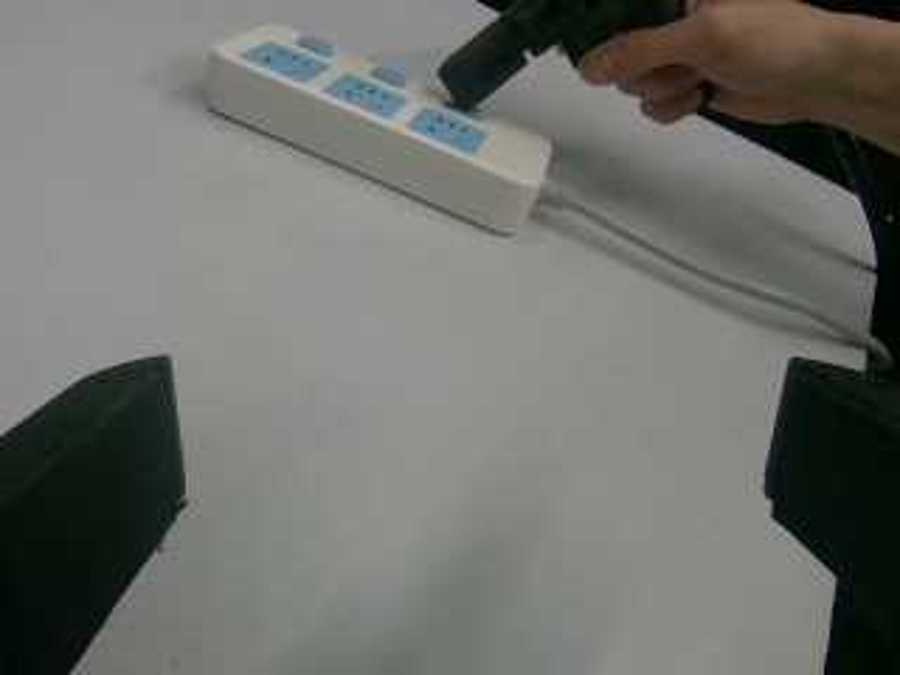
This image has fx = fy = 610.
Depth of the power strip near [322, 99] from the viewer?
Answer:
About 0.274 metres.
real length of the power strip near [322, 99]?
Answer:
I'd guess 0.164 metres.
